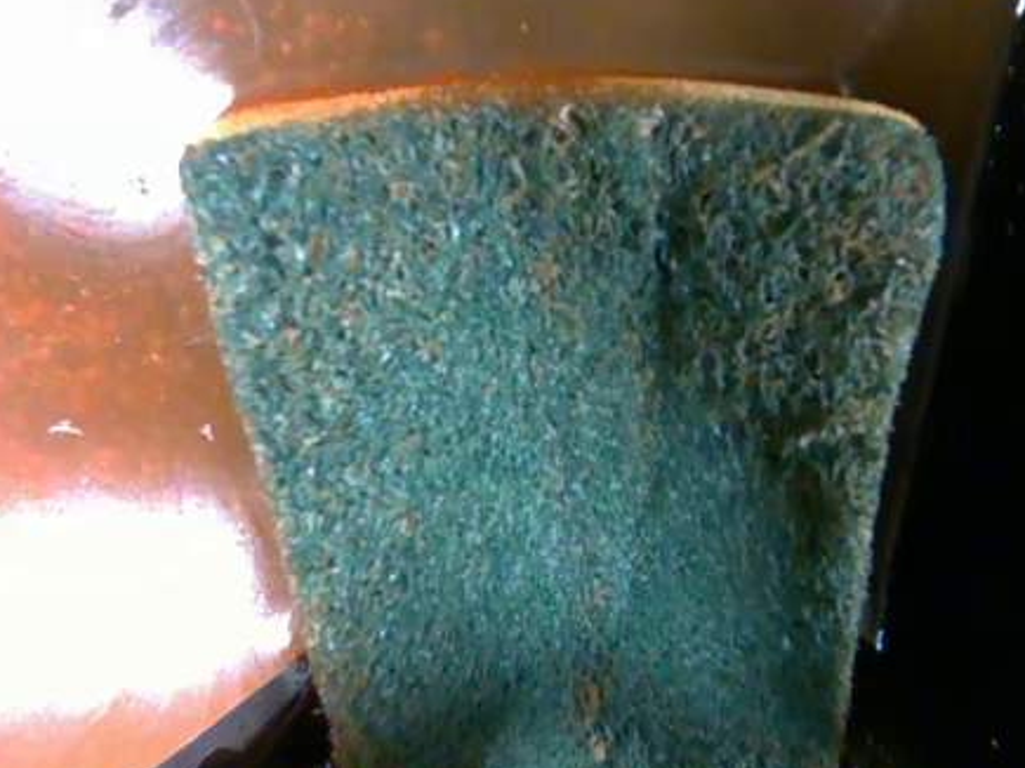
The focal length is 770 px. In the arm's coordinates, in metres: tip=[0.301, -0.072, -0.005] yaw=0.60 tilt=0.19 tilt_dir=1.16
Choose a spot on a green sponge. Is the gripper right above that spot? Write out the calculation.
Green sponge: pixel (573, 444)
Where the gripper would land: (589, 668)
Gap right in the image ≈ -0.004 m
Gap up in the image ≈ 0.035 m
Image right, in the arm's axes = (cos(yaw), sin(yaw)) = (cos(0.60), sin(0.60)) = (0.825, 0.565)
Image up, in the arm's axes = (-sin(yaw), cos(yaw)) = (-0.565, 0.825)
Move = gap right * image right + gap up * image up = -0.004 * (0.825, 0.565) + 0.035 * (-0.565, 0.825) = (-0.023, 0.027) m
Target = tip + move = (0.301, -0.072) + (-0.023, 0.027) = (0.278, -0.045) m
Distance to move = sqrt((-0.023)^2 + 0.027^2) = 0.035 m
Lined up (within 0.02 m)? 0.035 >= 0.02, so no
